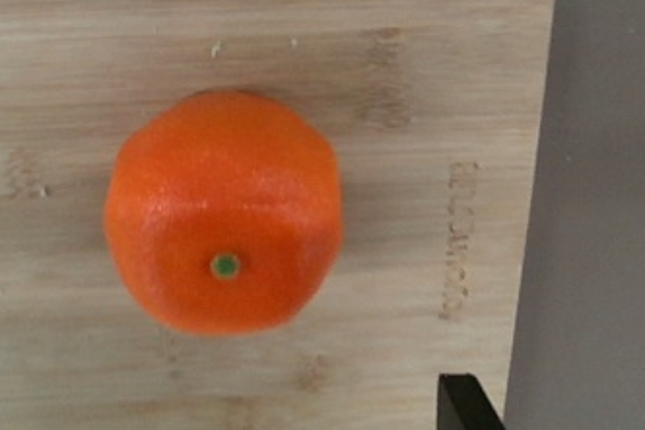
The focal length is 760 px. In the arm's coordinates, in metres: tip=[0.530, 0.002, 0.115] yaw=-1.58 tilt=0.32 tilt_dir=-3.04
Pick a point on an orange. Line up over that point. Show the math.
Orange: at (222, 215)
Where the gripper would land: (220, 261)
Offset right in the image ~ 0.001 m
Offset up in the image ~ 0.013 m
Image right, in the arm's axes = (cos(yaw), sin(yaw)) = (cos(-1.58), sin(-1.58)) = (-0.009, -1.000)
Image up, in the arm's axes = (-sin(yaw), cos(yaw)) = (1.000, -0.009)
Move = offset right * image right + offset up * image up = 0.001 * (-0.009, -1.000) + 0.013 * (1.000, -0.009) = (0.013, -0.001) m
New position = tip + move = (0.530, 0.002) + (0.013, -0.001) = (0.543, 0.001) m
Distance to move = sqrt(0.013**2 + (-0.001)**2) = 0.013 m
Lined up already (within 0.02 m)? 0.013 < 0.02, so yes
